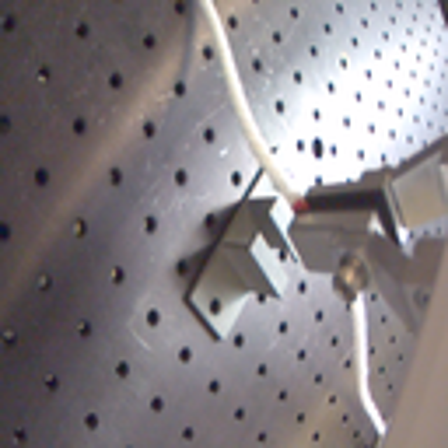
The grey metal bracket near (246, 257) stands 29 millimeters high.
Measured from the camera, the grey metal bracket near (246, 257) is 182 millimeters away.
